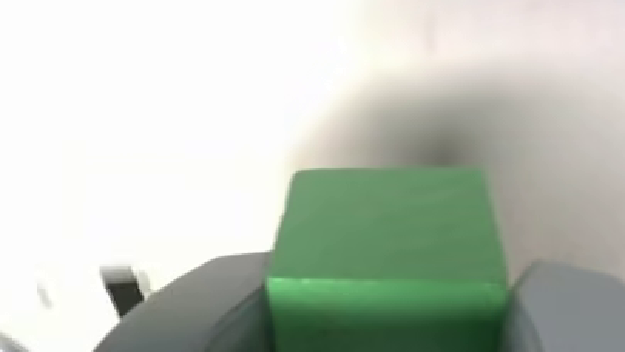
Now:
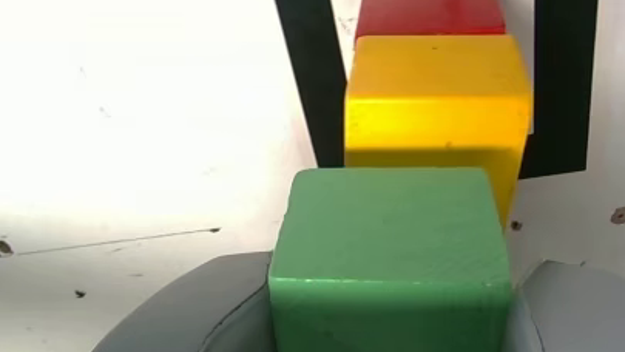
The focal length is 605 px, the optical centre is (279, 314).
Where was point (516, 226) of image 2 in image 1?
out of view
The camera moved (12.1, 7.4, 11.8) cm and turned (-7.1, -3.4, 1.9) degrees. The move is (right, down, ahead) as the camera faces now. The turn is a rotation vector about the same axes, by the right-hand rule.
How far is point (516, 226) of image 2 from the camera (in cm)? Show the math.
Match in image 1: out of view, so can't triangulate
Depth by eye ≈ 24.1 cm
